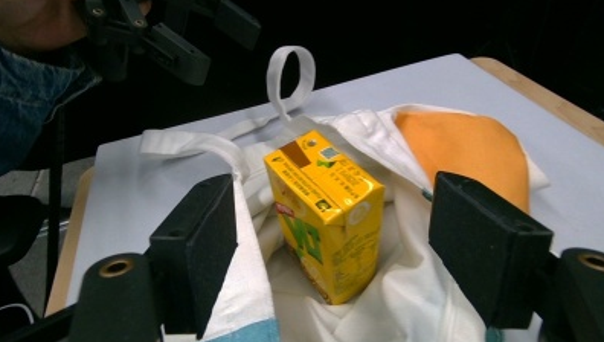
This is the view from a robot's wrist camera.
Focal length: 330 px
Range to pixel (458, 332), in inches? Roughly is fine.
Pixel (458, 332) sits about 6 in away.
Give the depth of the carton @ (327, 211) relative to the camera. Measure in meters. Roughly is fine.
0.17 m from the camera.
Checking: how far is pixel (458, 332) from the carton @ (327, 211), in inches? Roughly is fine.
Straight line: 3 in.
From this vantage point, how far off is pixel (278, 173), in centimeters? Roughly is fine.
I'd say 19 cm.
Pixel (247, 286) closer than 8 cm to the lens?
no
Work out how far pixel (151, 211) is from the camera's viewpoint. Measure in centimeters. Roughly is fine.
Depth: 33 cm.
